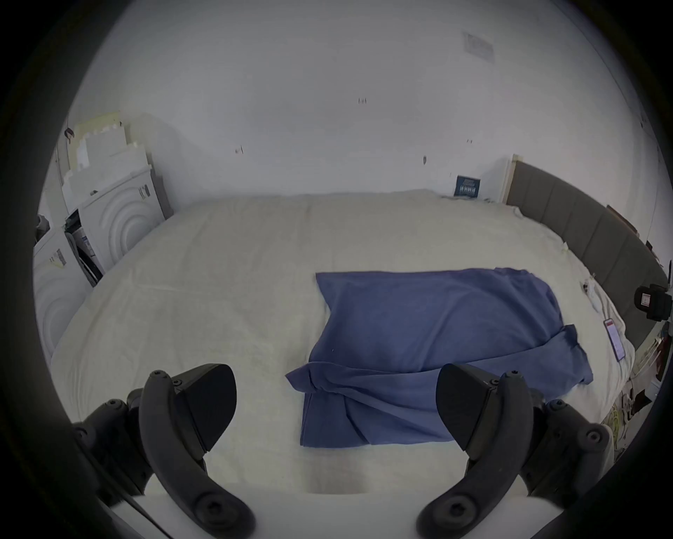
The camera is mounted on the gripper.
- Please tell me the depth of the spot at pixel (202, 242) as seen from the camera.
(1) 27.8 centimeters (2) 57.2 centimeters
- (2) 57.2 centimeters
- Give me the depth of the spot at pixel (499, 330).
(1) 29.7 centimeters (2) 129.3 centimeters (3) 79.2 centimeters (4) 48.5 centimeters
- (1) 29.7 centimeters
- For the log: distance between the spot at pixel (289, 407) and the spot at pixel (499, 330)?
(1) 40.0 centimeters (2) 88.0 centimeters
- (1) 40.0 centimeters
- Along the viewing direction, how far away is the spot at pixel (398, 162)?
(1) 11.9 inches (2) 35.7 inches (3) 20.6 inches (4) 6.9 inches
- (2) 35.7 inches
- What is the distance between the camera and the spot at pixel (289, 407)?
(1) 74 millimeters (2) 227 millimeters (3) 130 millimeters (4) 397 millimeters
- (2) 227 millimeters
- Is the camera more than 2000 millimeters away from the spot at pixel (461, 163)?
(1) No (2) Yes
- (1) No
